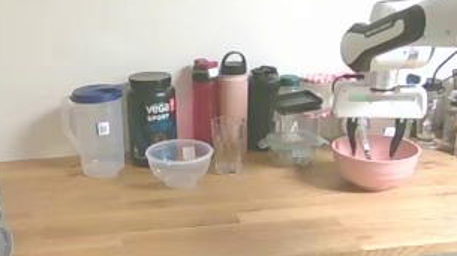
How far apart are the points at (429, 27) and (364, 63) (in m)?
0.17
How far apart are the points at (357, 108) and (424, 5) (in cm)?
36.2
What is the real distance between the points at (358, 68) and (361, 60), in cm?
2.2
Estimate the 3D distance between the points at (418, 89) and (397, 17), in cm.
30.4
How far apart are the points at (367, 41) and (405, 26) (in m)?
0.10
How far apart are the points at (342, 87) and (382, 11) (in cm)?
17.8
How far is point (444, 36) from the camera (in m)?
0.97
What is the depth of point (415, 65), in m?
1.17
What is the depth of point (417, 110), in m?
1.30
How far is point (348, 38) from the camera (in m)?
1.17
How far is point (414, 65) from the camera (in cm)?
116.6
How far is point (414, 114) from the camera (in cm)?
130.7
